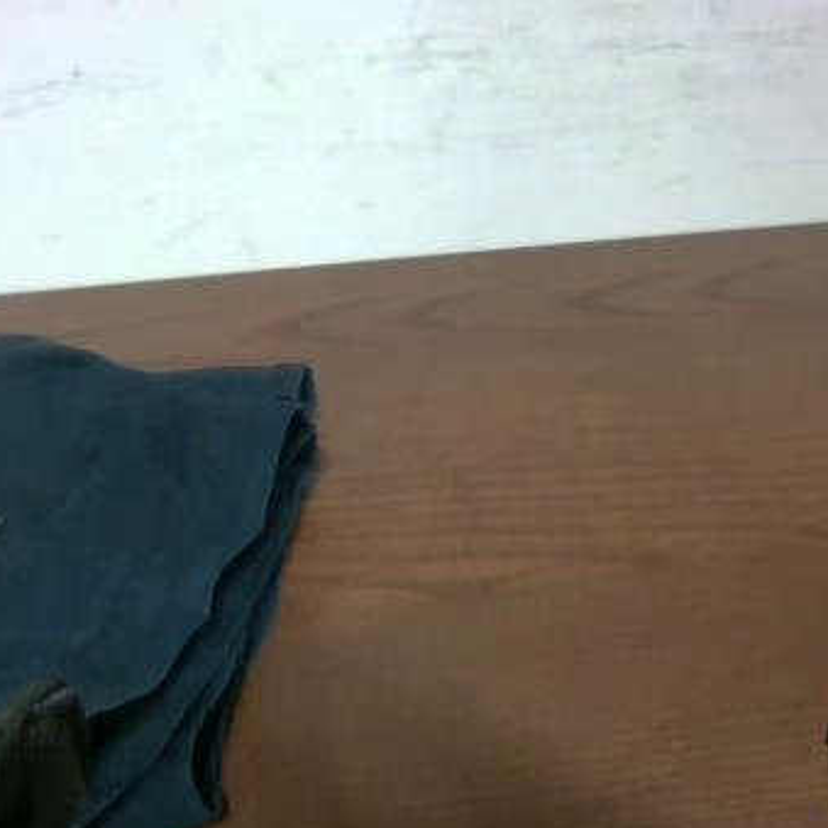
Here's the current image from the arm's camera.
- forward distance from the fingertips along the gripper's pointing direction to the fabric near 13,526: 20 centimeters
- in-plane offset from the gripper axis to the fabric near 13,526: Left by 18 centimeters, then down by 10 centimeters
